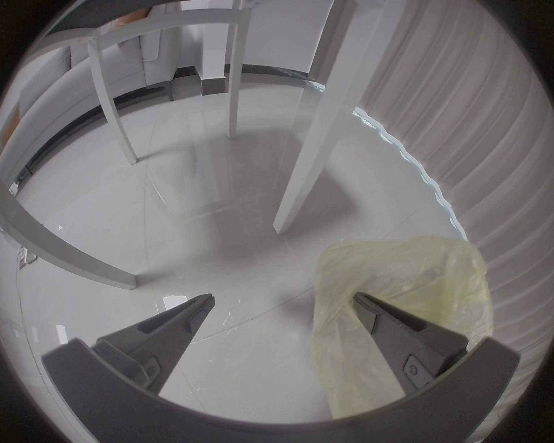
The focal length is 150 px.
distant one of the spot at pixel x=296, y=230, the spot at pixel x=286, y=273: the spot at pixel x=296, y=230
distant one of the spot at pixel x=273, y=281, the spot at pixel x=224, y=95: the spot at pixel x=224, y=95
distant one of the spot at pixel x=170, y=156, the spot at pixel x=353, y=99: the spot at pixel x=170, y=156
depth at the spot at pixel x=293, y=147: 49.9 cm
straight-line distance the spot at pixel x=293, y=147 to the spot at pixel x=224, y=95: 59.7 cm
